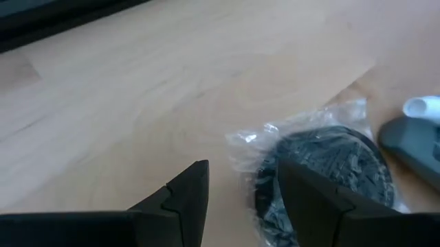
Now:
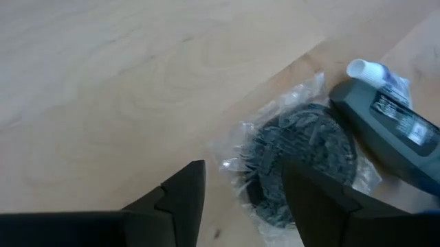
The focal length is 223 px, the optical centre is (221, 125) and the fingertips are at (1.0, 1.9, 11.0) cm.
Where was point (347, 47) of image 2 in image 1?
[399, 74]
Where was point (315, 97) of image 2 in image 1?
[353, 122]
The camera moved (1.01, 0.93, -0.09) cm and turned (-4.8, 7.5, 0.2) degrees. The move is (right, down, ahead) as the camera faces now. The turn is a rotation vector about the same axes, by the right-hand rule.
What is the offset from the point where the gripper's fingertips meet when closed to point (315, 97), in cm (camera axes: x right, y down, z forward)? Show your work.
In image 1: (353, 122)
Lens distortion: small
Corrected for the turn = (353, 122) rotated by (4.8, -7.5, -0.2) degrees = (317, 104)
Shift in y = 104 - 97 = 7 px, too small to triangulate
Estimated depth ≈ 17.0 cm
Right of the camera = (x - centre x) · depth / focal length = (315 - 221) · 17.0 / 223 = 7.2 cm
Down from the camera = (y - centre y) · depth / focal length = (97 - 125) · 17.0 / 223 = -2.1 cm
From the fingertips = (right, down, depth) - fingertips = (7.2, -2.1, 17.0) - (1.0, 1.9, 11.0) = (6.2, -4.0, 6.0) cm
Between the fingers? no
